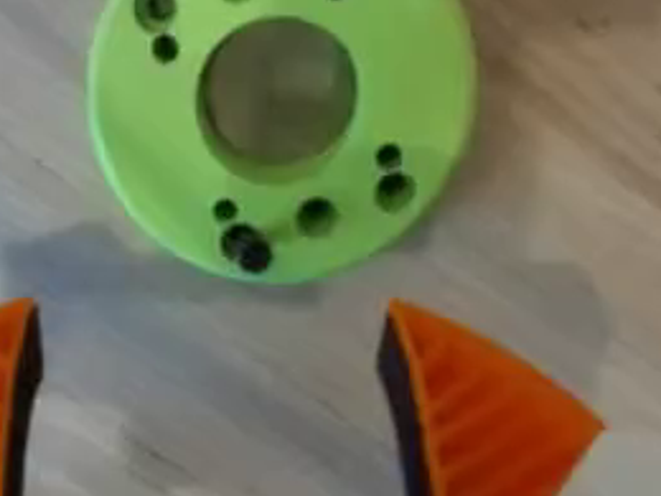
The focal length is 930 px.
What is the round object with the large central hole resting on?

A wood-grained surface

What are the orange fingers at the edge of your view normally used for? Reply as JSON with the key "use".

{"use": "gripping and holding objects"}

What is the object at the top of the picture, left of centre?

It is a green disc with a large hole in the middle and several smaller holes around it.

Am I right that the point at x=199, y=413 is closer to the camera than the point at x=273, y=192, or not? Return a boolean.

false

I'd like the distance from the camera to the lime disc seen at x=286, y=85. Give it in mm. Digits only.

232

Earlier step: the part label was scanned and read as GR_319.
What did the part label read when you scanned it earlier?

The part label read GR_319.

